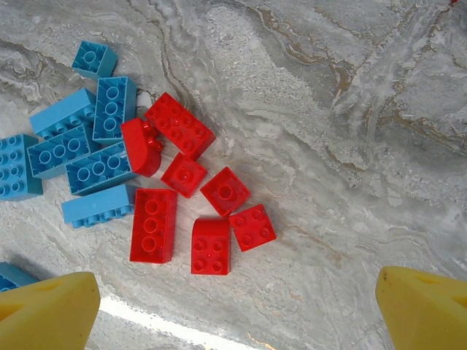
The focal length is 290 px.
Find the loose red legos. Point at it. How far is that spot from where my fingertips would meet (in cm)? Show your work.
Where the fingertips would meet: at (237, 283), depth ≈ 9.3 cm
Loose red legos: at (154, 224), depth ≈ 25.4 cm
Forward = object depth - fingertip depth = 25.4 - 9.3 = 16.1 cm
Right of the fingertips ≈ -7.3 cm
Down from the fingertips ≈ 0.9 cm
Total distance = sqrt(forward^2 + right^2 + down^2) = sqrt(16.1^2 + (-7.3)^2 + 0.9^2) = 17.7 cm
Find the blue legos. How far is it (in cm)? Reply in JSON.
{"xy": [95, 168], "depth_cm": 26.7}
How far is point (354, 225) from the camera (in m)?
0.244
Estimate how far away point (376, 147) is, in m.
0.252
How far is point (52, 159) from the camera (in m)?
0.275
